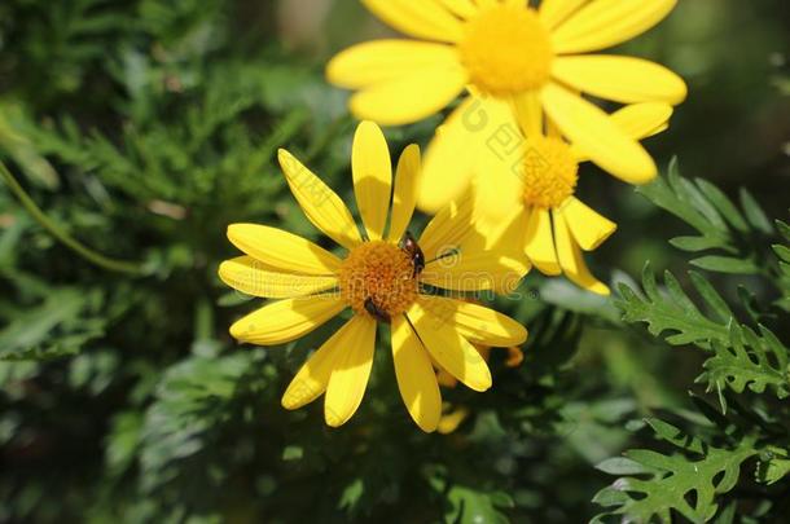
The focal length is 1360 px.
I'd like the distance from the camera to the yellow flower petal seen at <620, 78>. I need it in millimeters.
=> 217 mm.
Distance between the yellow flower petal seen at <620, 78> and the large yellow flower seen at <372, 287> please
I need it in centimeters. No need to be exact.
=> 5 cm.
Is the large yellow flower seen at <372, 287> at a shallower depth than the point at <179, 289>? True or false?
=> True.
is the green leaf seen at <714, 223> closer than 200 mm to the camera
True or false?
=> False.
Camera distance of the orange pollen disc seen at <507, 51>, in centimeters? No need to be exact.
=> 21 cm.
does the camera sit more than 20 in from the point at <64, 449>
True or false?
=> False.
